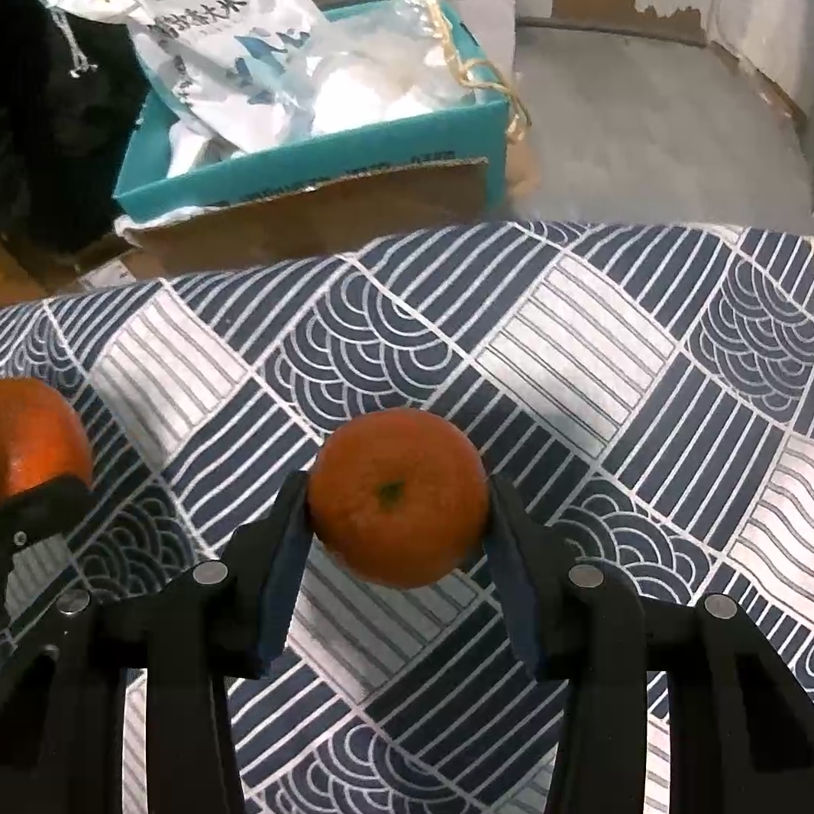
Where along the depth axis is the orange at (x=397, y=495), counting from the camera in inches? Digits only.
3.8

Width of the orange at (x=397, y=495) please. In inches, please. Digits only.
1.7

